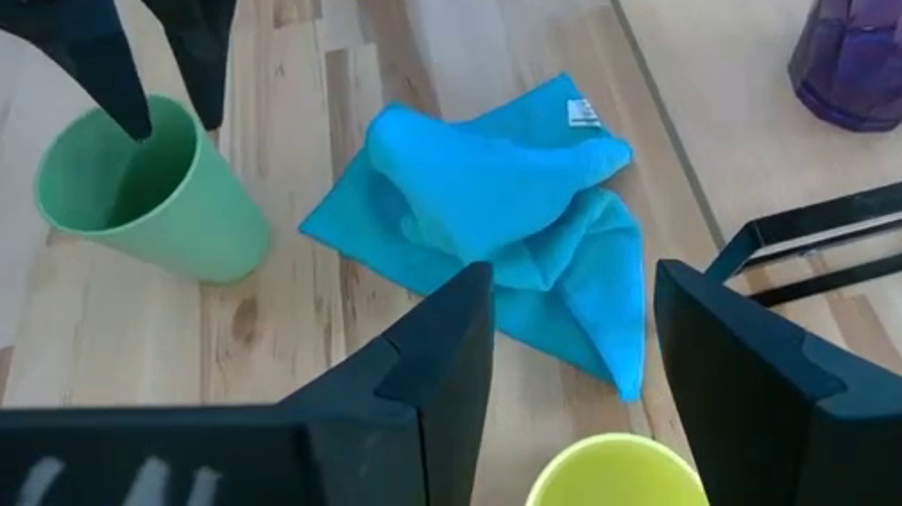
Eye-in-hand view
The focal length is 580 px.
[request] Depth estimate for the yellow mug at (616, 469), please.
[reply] approximately 27.3 centimetres
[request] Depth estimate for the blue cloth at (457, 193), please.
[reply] approximately 36.3 centimetres
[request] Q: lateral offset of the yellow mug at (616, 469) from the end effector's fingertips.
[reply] 3.2 centimetres to the right
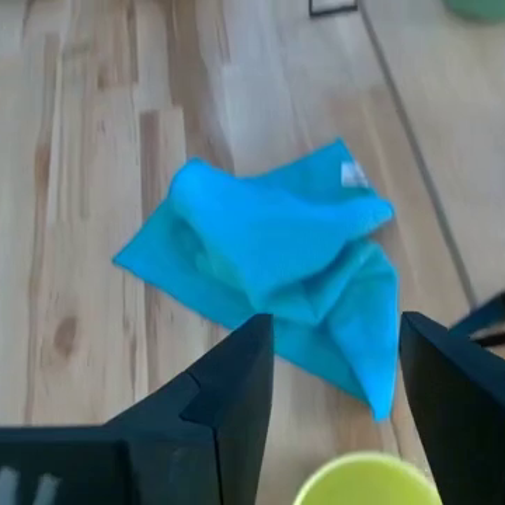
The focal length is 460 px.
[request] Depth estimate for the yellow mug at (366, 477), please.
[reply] approximately 25.1 centimetres
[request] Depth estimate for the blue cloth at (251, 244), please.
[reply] approximately 33.6 centimetres
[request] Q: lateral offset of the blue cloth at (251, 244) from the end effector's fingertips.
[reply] 4.6 centimetres to the left
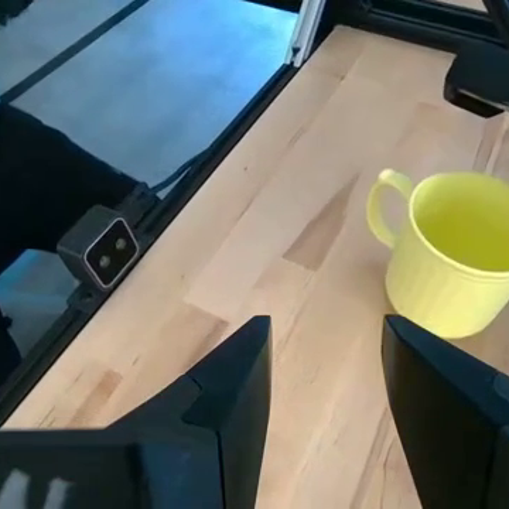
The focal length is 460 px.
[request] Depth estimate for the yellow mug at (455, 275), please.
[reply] approximately 26.4 centimetres
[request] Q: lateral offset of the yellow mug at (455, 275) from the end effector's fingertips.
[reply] 8.5 centimetres to the right
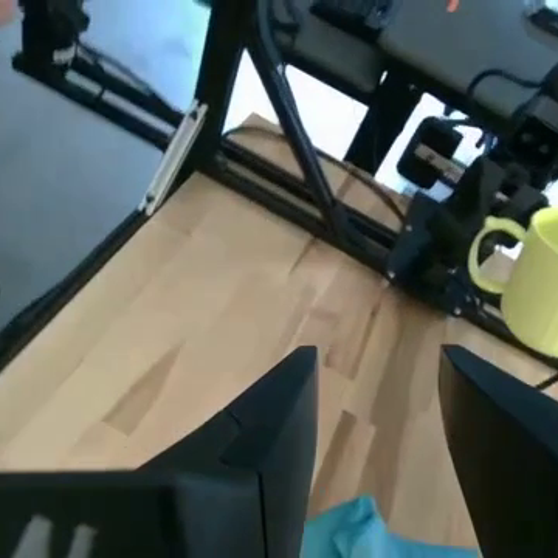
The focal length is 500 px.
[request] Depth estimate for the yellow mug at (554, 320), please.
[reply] approximately 36.7 centimetres
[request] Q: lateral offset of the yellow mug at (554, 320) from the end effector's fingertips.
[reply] 14.8 centimetres to the right
